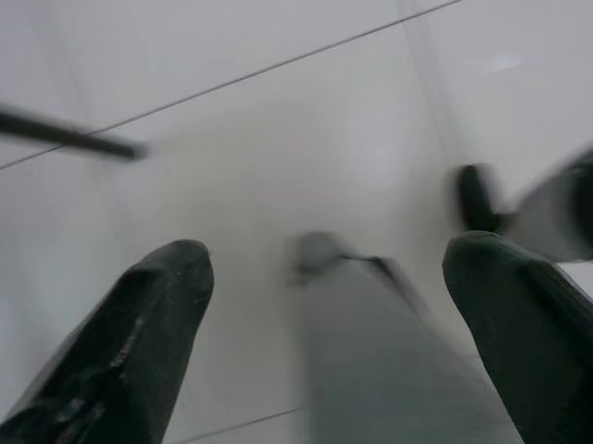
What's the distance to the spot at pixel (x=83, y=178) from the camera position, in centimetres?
about 59.2 cm
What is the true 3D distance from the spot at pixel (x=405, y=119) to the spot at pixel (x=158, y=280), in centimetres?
about 59.6 cm
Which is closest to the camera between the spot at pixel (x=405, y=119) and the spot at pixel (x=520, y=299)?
the spot at pixel (x=520, y=299)
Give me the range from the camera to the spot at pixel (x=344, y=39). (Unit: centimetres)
about 59.9 cm
